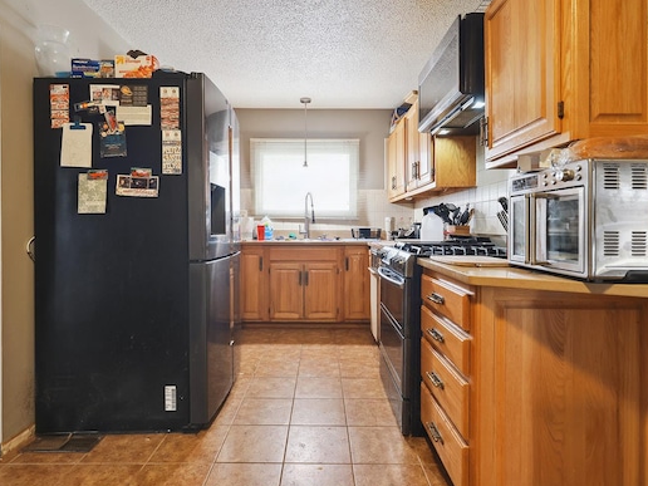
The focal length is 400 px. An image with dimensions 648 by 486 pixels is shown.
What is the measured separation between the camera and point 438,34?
9.43 ft

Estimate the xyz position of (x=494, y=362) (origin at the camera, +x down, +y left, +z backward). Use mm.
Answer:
(376, -535, -1266)

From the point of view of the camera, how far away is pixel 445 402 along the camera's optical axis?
1.53 meters

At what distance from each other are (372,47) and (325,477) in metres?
2.84

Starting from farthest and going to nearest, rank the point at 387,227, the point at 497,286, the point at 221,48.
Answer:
the point at 387,227 → the point at 221,48 → the point at 497,286

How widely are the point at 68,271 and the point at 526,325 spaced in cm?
199

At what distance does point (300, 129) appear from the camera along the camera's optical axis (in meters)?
4.62

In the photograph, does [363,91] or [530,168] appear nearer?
[530,168]

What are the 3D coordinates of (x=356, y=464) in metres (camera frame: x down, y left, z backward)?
(0.94, -0.14, -1.71)

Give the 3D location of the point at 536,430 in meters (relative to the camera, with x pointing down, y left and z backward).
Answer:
(0.59, -0.67, -1.26)

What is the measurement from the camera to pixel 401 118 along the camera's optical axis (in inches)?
149

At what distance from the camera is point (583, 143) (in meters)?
1.22

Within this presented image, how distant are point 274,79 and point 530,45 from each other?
2.66 metres

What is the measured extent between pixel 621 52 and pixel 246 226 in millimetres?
3653

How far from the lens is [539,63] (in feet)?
4.71

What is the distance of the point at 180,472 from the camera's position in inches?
64.5

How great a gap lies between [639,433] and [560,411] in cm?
24

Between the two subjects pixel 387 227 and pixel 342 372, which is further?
pixel 387 227

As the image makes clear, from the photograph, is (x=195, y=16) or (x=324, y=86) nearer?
(x=195, y=16)

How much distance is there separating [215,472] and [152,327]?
0.73 metres

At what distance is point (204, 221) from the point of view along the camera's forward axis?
1.96 metres

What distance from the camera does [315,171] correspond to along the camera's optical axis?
4.62 metres

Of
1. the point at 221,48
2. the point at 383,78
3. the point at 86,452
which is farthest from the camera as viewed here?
the point at 383,78
